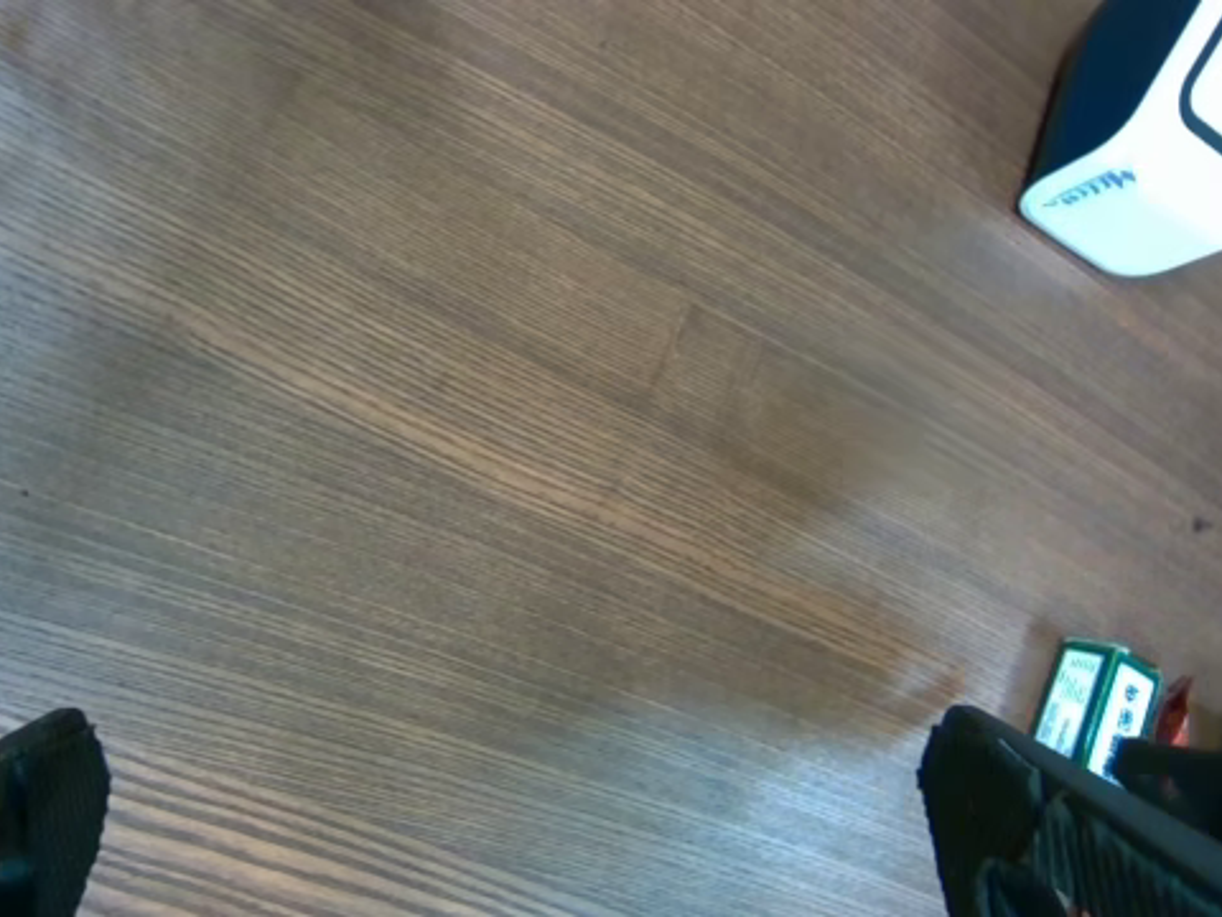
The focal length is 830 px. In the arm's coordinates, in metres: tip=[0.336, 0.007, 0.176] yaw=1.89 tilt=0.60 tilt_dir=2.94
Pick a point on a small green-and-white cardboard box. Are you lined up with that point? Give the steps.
Small green-and-white cardboard box: pixel (1103, 689)
Spot straight below the gripper: (331, 591)
Error right in the picture ≈ 0.329 m
Error up in the picture ≈ -0.048 m
Picture right, in the arm's axes = (cos(yaw), sin(yaw)) = (cos(1.89), sin(1.89)) = (-0.314, 0.949)
Picture up, in the arm's axes = (-sin(yaw), cos(yaw)) = (-0.949, -0.314)
Move = error right · picture right + error up · picture up = 0.329 · (-0.314, 0.949) + (-0.048) · (-0.949, -0.314) = (-0.058, 0.327) m
Goal = tip + move = (0.336, 0.007) + (-0.058, 0.327) = (0.278, 0.334) m
Distance to move = √((-0.058)² + 0.327²) = 0.332 m
Lined up (within 0.02 m)? 0.332 ≥ 0.02, so no
